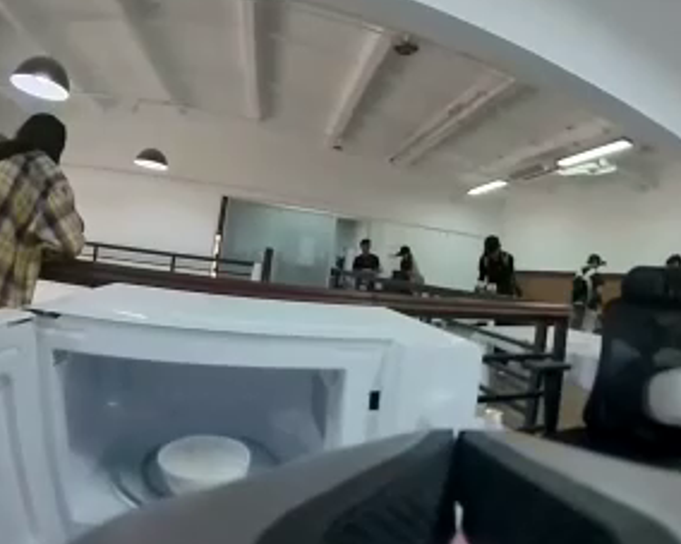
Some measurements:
Give me the range from the camera to pixel [473, 99]. A rough figure will do. Approximately 15ft.
Give me the range from the camera to pixel [559, 70]. A rough figure will do. Approximately 5ft.
Give me the range from the camera to pixel [420, 142]. A rough figure will do. Approximately 20ft.
Give me the range from the camera to pixel [193, 123]. A rough figure will do. Approximately 21ft.
Give me the range from the camera to pixel [262, 147]. A rough figure will do. Approximately 21ft.
Give me the range from the camera to pixel [463, 166]. A rough figure will do. Approximately 20ft.
What is the distance between the camera and pixel [183, 173]? A rough figure will do. I'd say 21ft.
